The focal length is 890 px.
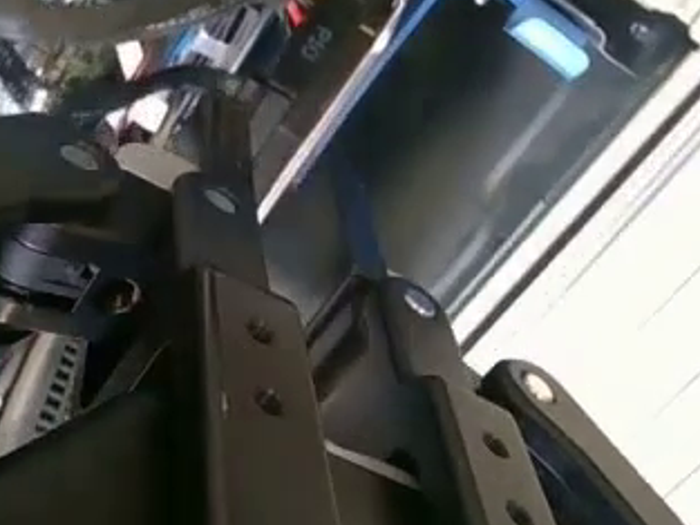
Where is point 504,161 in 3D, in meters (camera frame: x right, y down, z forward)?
(0.037, -0.025, 0.222)

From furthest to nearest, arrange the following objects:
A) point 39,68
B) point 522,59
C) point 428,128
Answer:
point 39,68, point 428,128, point 522,59

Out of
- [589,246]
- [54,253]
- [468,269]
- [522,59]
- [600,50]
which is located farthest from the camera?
[589,246]

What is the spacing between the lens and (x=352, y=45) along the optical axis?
18.0 centimetres

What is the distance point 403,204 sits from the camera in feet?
0.84

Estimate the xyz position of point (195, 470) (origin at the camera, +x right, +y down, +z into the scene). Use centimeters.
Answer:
(-1.3, 1.8, 7.6)

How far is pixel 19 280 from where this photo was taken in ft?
0.33

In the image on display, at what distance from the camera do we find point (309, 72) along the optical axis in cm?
18.2

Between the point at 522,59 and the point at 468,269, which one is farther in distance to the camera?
the point at 522,59

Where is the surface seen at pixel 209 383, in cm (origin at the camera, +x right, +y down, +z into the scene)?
(-1.3, 1.1, 8.3)

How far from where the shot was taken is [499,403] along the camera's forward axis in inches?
4.64

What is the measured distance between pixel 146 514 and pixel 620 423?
38.4 cm

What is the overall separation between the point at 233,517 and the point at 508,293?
13.3 cm

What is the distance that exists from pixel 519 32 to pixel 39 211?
10.7cm

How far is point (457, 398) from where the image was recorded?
0.10 metres

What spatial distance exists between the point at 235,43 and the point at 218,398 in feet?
0.40

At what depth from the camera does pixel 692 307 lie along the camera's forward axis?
0.40 meters

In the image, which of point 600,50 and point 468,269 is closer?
point 600,50

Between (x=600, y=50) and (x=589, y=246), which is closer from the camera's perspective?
(x=600, y=50)

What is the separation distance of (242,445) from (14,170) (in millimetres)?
43

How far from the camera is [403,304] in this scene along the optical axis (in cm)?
12.4

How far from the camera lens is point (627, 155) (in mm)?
178

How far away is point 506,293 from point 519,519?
0.11 meters
